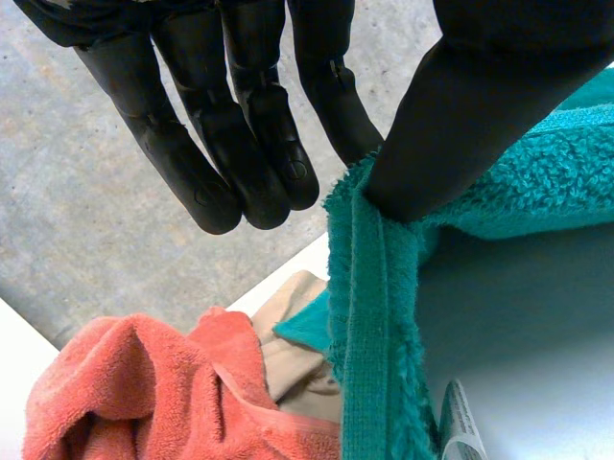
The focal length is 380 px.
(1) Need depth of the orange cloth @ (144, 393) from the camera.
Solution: roughly 11.3 inches
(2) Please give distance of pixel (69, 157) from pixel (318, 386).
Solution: roughly 19.8 inches
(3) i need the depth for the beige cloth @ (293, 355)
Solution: roughly 13.4 inches
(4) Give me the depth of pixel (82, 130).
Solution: roughly 21.8 inches
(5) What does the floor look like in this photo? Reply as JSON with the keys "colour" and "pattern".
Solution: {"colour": "grey", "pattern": "mottled"}
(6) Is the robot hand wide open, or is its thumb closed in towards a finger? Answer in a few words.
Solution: Thumb closed in, pinching fabric
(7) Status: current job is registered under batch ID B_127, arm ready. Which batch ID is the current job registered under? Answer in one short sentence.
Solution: The current job is registered under batch ID B_127.
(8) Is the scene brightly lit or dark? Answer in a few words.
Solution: Brightly lit
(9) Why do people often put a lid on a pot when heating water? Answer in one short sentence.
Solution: A lid keeps the heat in so the water boils sooner.
